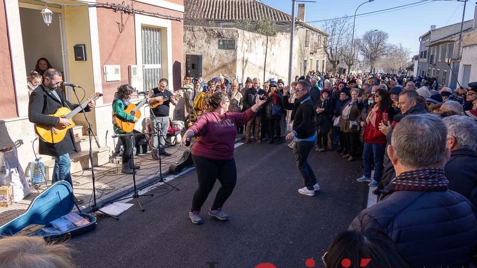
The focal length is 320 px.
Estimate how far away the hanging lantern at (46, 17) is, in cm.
583.2
